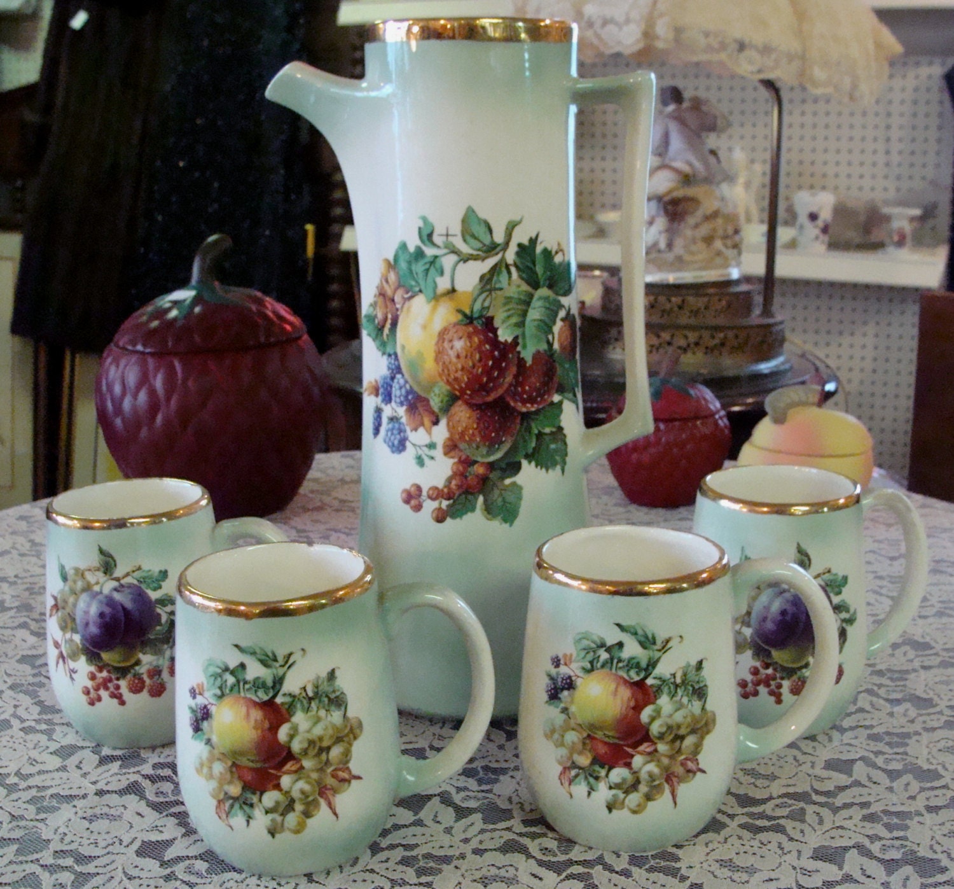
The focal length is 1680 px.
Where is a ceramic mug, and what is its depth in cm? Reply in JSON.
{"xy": [301, 703], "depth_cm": 61.3}
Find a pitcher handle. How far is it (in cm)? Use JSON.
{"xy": [629, 246], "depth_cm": 74.7}
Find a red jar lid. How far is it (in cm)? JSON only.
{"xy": [208, 315], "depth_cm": 95.8}
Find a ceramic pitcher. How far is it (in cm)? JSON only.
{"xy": [471, 315], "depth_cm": 70.4}
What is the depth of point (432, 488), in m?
0.72
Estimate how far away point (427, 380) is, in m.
0.71
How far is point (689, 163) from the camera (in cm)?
127.2
